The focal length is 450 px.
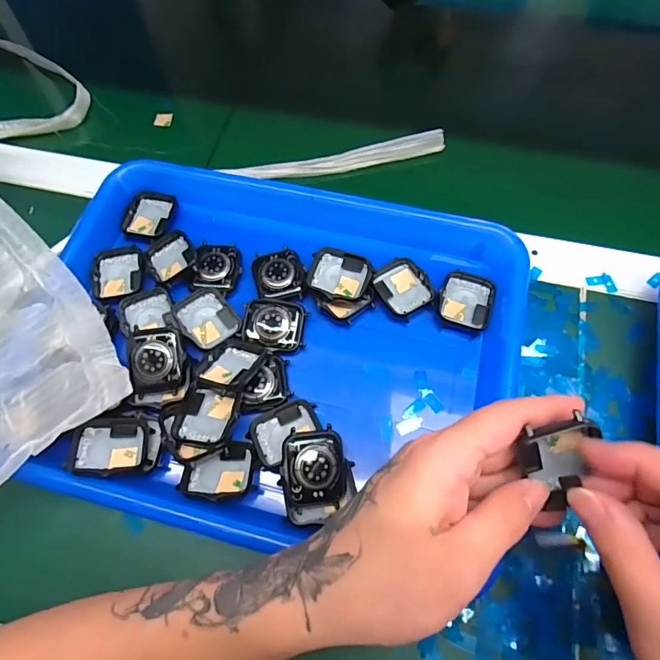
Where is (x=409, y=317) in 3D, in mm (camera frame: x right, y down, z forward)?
(56, -9, 321)

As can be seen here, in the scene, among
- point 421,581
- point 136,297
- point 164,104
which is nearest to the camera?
point 421,581

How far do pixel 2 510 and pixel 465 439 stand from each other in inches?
10.31

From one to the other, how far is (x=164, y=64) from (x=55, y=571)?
6.574 feet

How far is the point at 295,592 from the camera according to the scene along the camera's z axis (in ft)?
0.599

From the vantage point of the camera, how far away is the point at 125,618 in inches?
7.92

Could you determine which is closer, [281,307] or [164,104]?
[281,307]

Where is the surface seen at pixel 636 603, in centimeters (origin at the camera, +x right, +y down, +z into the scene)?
(11.7, 10.4, 17.1)

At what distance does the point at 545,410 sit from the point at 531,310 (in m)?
0.146

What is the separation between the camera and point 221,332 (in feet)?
1.069

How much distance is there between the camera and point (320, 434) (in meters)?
0.279

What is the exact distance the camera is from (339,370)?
0.317m

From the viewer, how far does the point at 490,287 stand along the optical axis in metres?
0.331

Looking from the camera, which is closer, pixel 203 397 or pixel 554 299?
pixel 203 397

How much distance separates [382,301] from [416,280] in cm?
3.3

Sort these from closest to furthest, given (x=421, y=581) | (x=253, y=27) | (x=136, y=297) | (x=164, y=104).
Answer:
(x=421, y=581) < (x=136, y=297) < (x=164, y=104) < (x=253, y=27)

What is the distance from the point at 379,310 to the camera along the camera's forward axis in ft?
1.073

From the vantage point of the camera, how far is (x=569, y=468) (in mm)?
212

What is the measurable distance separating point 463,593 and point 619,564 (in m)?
0.065

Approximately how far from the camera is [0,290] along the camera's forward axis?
0.967 ft

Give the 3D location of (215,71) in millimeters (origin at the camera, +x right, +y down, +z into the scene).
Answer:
(-526, -1185, 2061)

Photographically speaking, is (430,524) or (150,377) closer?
(430,524)

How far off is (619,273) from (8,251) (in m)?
0.436
